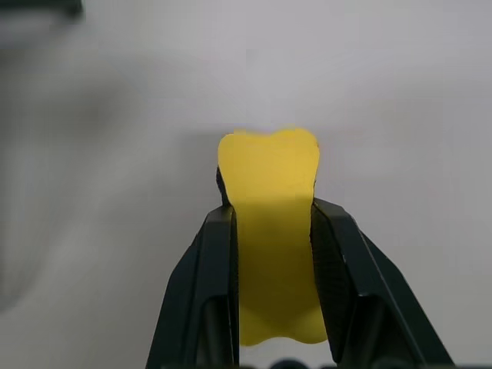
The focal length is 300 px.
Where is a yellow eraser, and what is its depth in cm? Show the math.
Pixel: (267, 169)
Opposite edges: (267, 135), (276, 336)
Span in the image = √((276 - 267)² + (336 - 135)²) = 201 px
Real span ≈ 5.9 cm
Depth = focal length × real span / span in the image = 300 × 5.9 / 201 = 8.8 cm
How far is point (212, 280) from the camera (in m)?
0.06
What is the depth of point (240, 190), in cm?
9.2
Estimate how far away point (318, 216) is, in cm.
8.5
